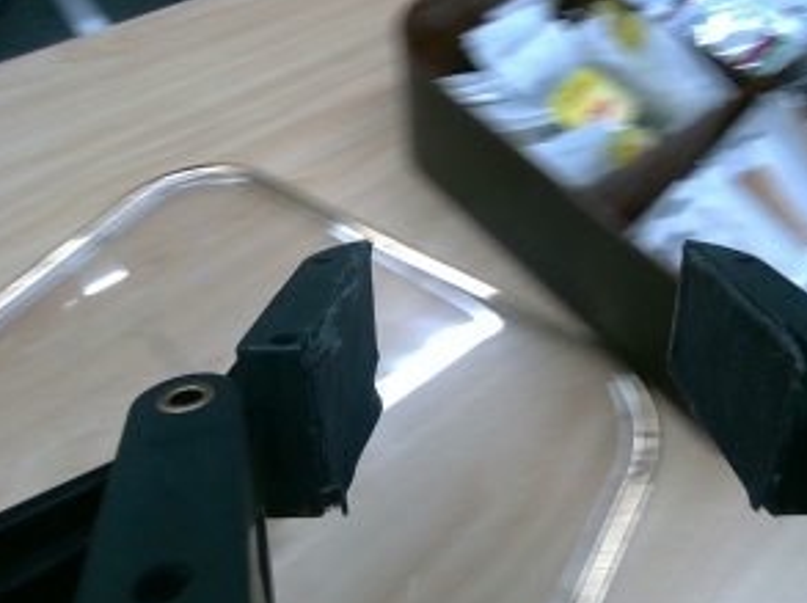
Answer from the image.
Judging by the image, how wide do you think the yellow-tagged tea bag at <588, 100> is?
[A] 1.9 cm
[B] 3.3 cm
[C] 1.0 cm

[B]

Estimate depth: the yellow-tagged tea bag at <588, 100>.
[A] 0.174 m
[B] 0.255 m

[B]

